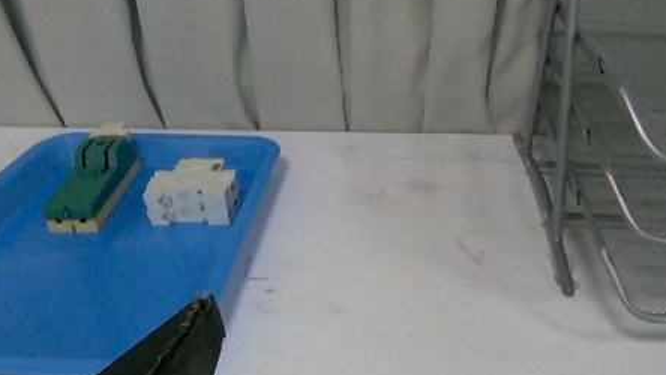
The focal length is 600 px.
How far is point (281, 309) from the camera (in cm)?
48.3
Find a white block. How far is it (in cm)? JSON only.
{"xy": [191, 192], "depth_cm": 56.0}
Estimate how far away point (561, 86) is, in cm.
50.4
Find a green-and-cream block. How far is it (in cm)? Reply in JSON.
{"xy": [90, 182], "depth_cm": 58.5}
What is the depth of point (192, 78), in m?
0.709
